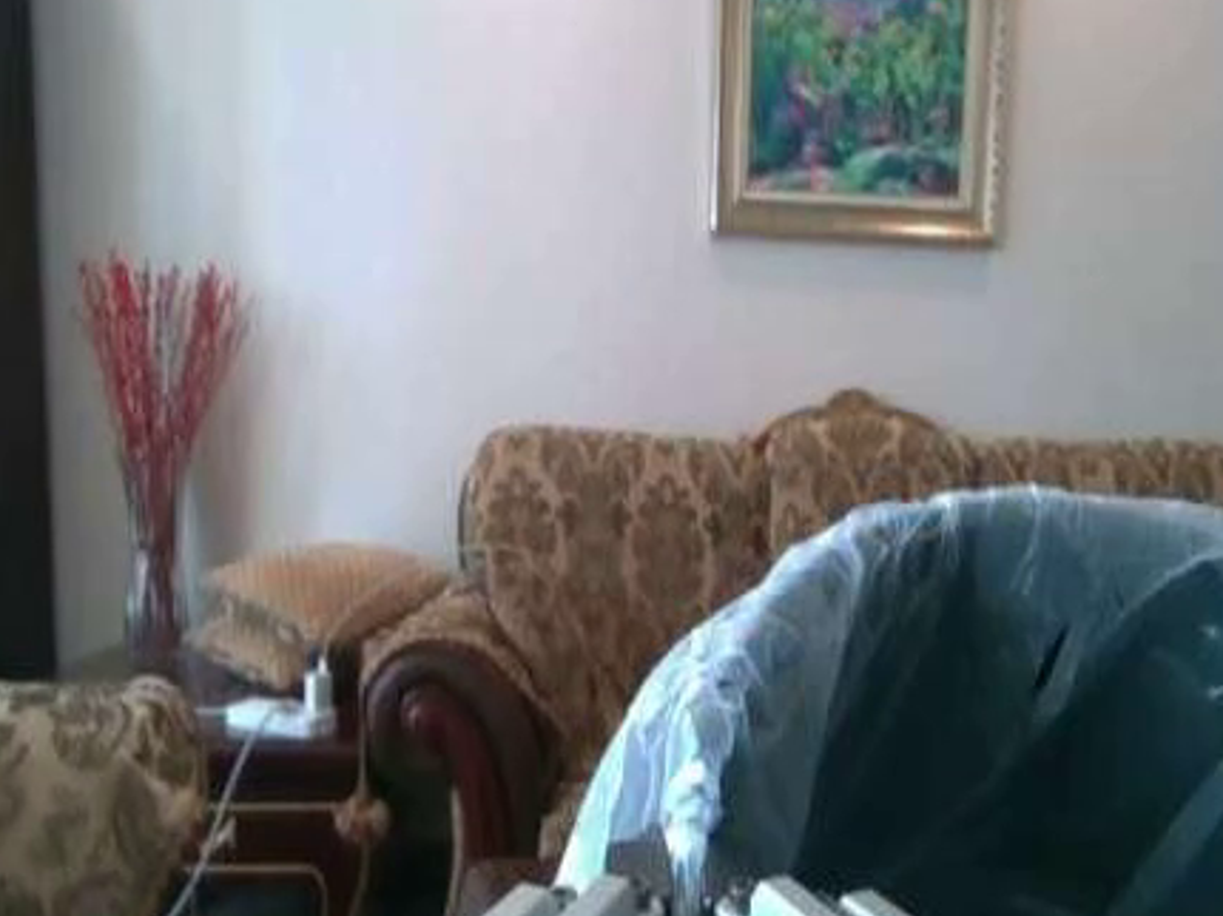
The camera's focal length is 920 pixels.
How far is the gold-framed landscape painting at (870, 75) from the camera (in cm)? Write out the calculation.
True size ≈ 80.2 cm
Edges: (721, 70), (1002, 80)
Apparent size = √((1002 - 721)² + (80 - 70)²) = 281 px
Distance = focal length × true size / apparent size = 920 × 80.2 / 281 = 262.6 cm
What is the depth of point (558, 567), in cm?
226.9
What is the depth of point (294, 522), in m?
2.559
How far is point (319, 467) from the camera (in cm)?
256.0
